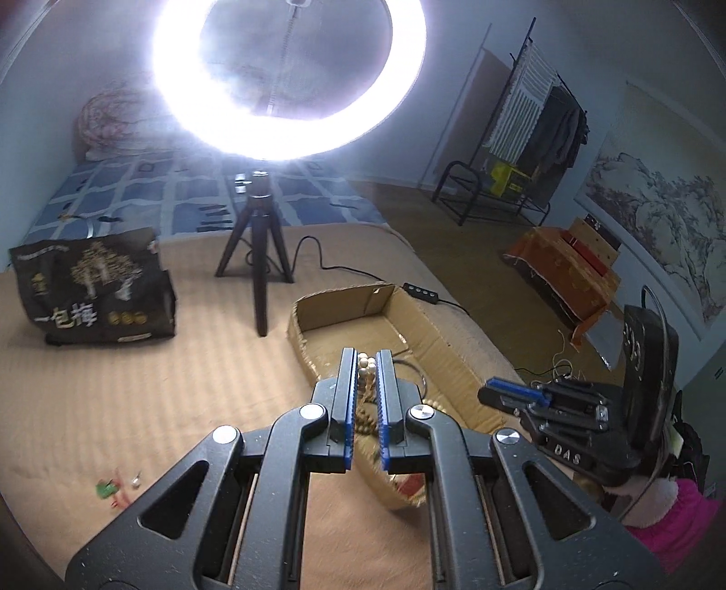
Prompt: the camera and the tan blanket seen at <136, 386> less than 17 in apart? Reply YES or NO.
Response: YES

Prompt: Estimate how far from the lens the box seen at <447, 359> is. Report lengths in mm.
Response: The depth is 354 mm.

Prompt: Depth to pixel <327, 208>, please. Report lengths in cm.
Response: Depth: 69.6 cm.

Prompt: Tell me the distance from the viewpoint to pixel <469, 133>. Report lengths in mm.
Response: Somewhere near 1936 mm.

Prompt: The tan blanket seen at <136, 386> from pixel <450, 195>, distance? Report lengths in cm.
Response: Close to 242.6 cm.

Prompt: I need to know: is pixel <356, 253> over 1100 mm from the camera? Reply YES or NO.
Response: NO

